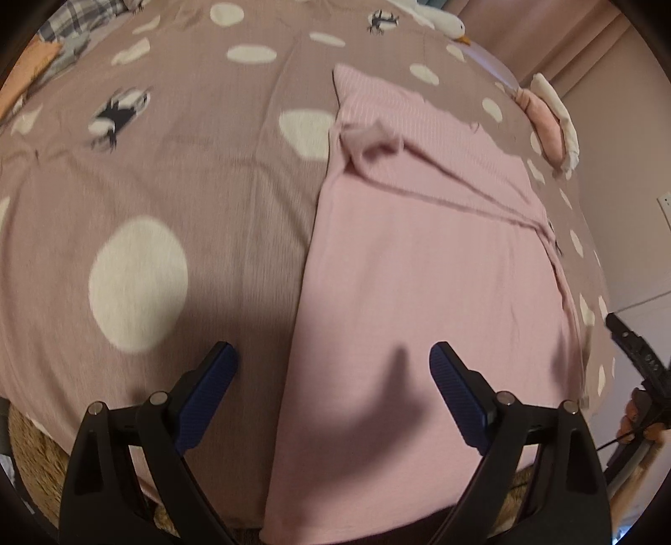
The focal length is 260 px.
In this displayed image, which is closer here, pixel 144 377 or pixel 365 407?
pixel 144 377

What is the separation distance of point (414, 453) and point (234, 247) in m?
0.160

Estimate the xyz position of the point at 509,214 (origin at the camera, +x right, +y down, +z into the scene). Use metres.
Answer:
(0.213, -0.073, 0.259)

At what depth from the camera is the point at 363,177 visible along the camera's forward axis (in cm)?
18.8

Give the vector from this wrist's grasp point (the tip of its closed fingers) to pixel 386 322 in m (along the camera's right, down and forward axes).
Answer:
(0.029, -0.007, 0.016)

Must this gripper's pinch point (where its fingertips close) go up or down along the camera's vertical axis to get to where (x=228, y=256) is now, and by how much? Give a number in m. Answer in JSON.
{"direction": "up", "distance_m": 0.044}

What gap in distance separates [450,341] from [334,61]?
386 millimetres

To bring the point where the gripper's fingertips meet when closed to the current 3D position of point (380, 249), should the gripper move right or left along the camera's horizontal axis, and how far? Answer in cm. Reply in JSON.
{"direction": "right", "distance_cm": 2.9}

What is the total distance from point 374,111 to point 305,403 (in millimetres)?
277

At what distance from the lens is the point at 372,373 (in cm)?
13.2

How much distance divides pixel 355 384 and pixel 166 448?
0.329 feet

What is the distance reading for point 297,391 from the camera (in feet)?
0.381

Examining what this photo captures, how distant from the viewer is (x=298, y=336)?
0.126 meters

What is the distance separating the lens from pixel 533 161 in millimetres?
442

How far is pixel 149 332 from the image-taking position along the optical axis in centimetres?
10.0

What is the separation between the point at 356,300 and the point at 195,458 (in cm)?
12.3

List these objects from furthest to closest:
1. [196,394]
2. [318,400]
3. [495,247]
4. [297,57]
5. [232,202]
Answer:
[297,57] → [495,247] → [232,202] → [318,400] → [196,394]

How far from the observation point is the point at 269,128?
178 millimetres

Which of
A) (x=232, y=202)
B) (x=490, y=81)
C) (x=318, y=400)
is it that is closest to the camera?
(x=318, y=400)

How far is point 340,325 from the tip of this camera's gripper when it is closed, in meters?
0.010

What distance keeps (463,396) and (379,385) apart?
6.1 cm

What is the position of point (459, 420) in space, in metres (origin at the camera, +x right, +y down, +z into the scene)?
(0.045, 0.053, 0.076)

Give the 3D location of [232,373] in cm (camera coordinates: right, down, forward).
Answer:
(-4.7, 4.5, 10.4)

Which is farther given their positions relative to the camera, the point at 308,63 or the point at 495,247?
the point at 308,63

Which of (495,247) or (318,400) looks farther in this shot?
(495,247)

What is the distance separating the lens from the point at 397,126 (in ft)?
0.794

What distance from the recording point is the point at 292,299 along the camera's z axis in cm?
13.4
